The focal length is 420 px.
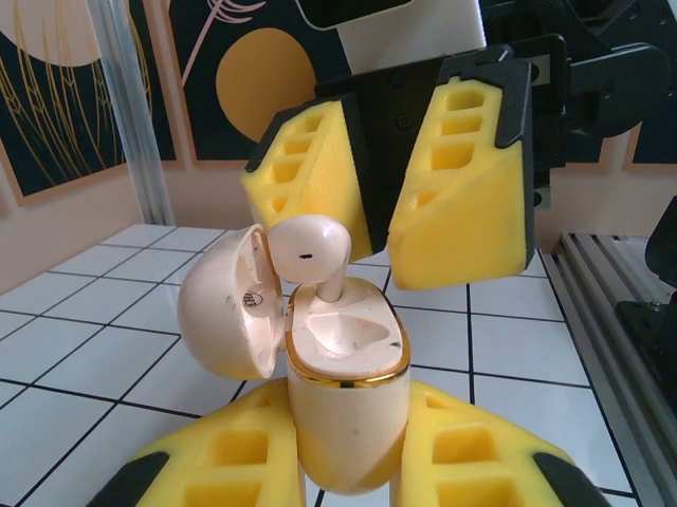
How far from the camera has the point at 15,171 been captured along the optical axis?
56.5 cm

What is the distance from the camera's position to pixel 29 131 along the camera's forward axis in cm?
58.0

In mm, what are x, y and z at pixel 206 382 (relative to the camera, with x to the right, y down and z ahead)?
(-119, 117, 384)

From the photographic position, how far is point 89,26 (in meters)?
0.666

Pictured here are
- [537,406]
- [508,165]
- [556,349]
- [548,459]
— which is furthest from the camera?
[556,349]

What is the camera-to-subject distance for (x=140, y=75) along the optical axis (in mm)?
721

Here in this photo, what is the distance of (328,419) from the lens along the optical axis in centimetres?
6.7

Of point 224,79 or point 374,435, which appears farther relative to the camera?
point 224,79

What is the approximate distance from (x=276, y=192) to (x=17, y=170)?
628 millimetres

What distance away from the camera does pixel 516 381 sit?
1.202 feet

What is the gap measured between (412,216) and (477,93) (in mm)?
48

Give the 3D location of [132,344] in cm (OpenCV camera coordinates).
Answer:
(-21.6, 9.5, 44.2)

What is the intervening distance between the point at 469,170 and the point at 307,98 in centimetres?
63.2

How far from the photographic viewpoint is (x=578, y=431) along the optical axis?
31.6 centimetres

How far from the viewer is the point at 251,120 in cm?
71.3

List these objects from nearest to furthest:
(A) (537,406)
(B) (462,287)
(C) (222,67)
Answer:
1. (A) (537,406)
2. (B) (462,287)
3. (C) (222,67)

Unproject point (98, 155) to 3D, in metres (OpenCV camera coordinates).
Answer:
(-0.400, -0.169, 0.699)

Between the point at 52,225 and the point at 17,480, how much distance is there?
432 mm

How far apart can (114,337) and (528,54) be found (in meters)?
0.468

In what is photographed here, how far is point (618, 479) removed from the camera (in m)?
0.280

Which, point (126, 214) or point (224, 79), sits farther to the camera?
point (126, 214)

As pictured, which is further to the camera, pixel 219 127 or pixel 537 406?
pixel 219 127

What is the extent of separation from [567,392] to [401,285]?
33.1 centimetres
